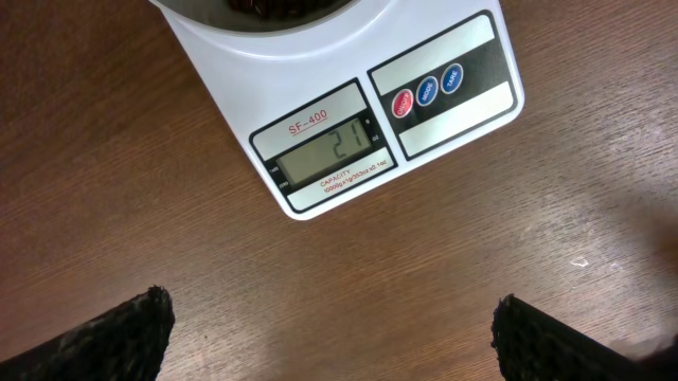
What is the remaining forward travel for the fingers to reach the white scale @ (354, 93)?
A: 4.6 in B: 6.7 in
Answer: A
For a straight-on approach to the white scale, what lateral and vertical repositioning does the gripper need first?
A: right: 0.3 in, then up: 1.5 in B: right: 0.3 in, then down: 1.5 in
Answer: A
